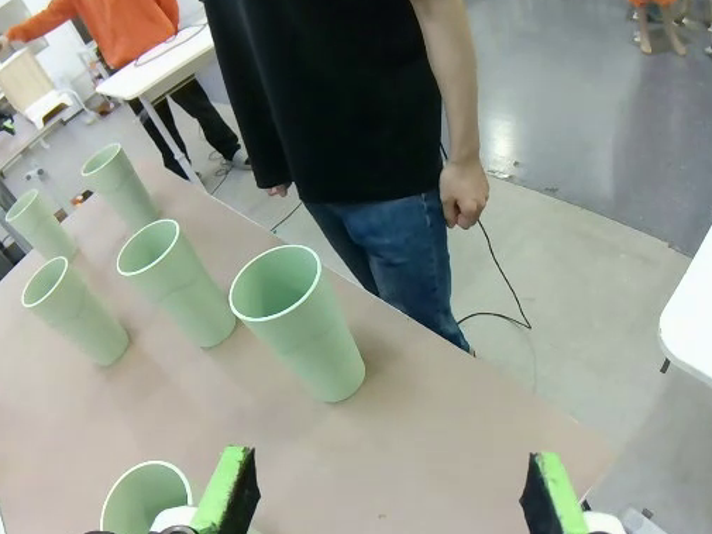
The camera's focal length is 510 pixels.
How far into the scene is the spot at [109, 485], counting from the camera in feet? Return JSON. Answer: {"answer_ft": 1.8}
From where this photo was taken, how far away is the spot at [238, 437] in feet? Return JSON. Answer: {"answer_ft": 1.8}
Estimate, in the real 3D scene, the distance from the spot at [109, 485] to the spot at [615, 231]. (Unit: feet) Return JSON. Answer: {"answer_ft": 6.0}
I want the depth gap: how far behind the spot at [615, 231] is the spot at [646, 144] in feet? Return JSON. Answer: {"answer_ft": 1.0}
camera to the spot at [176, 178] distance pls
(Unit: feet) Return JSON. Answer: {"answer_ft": 3.4}
